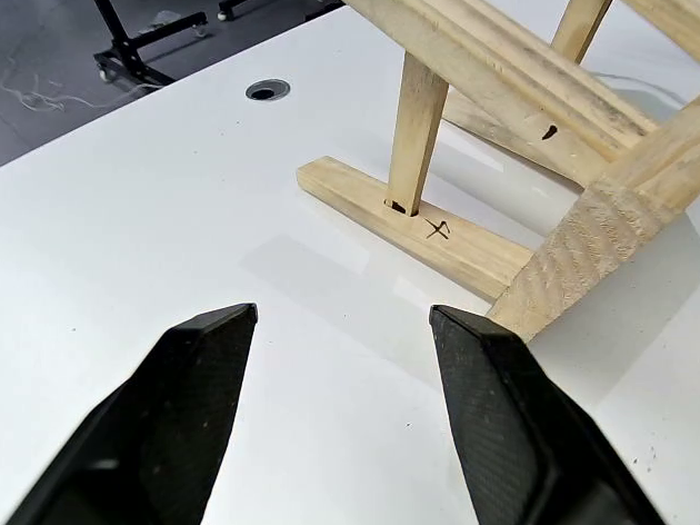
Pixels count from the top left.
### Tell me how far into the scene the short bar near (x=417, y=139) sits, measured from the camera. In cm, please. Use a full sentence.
The camera depth at the short bar near (x=417, y=139) is 23.7 cm.

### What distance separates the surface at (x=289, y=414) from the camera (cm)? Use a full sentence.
The distance between the lens and the surface at (x=289, y=414) is 20.2 cm.

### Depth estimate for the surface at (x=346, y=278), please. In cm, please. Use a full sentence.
Relative to the camera, the surface at (x=346, y=278) sits at a depth of 26.6 cm.

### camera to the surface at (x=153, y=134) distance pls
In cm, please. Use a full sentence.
In camera coordinates, the surface at (x=153, y=134) has a depth of 41.9 cm.

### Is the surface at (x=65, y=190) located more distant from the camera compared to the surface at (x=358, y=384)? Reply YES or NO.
YES

